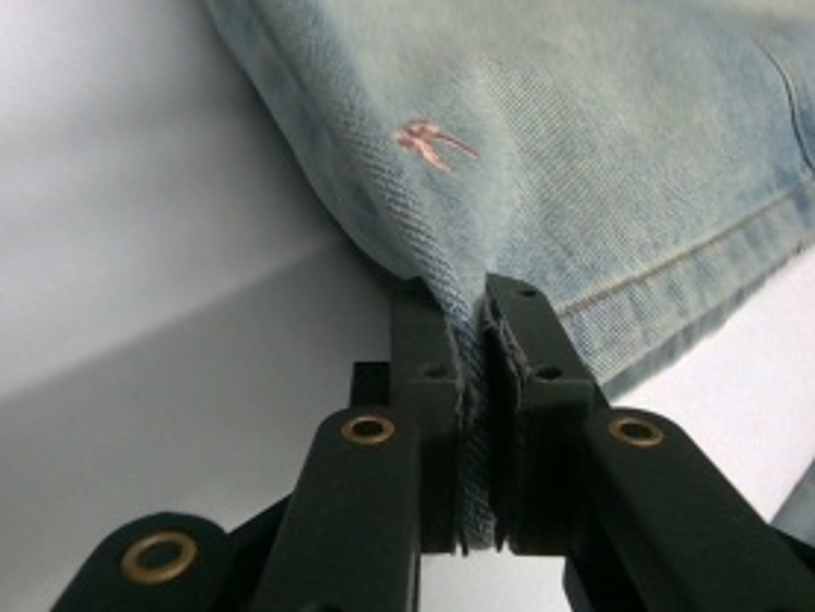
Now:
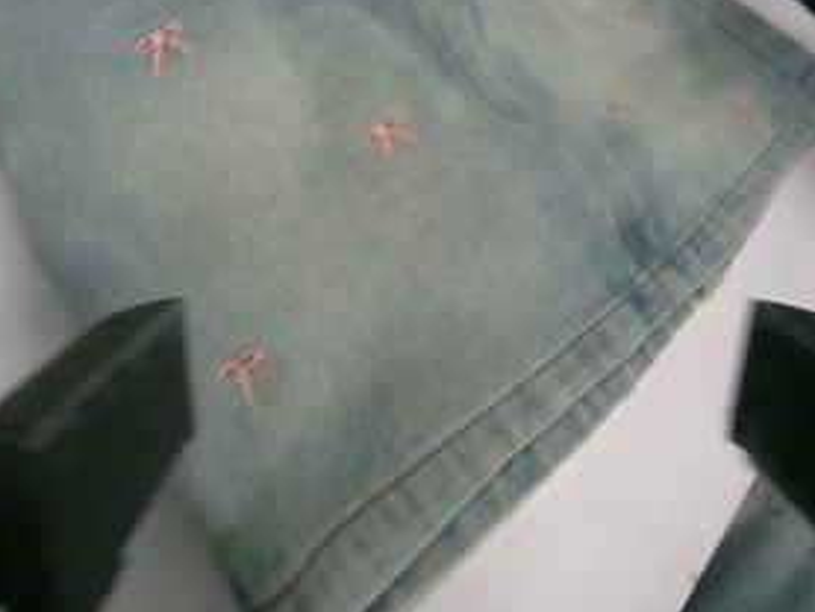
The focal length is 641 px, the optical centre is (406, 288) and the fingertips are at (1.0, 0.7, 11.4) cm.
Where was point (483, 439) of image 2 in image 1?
[661, 296]
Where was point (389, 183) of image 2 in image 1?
[549, 8]
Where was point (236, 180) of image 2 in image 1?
out of view
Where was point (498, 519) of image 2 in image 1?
[650, 383]
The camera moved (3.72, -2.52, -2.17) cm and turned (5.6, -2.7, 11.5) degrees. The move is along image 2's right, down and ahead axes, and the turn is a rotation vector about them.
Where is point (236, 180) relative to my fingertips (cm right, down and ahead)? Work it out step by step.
In image 1: out of view, so can't triangulate
Estimated depth ≈ 20.3 cm
Right of the camera = (x - centre x) * depth / focal length = (236 - 406) * 20.3 / 641 = -5.4 cm
Down from the camera = (y - centre y) * depth / focal length = (180 - 288) * 20.3 / 641 = -3.4 cm
Offset = (right, down, depth) - fingertips = (-5.4, -3.4, 20.3) - (1.0, 0.7, 11.4) = (-6.4, -4.1, 8.9) cm
Between the fingers? no
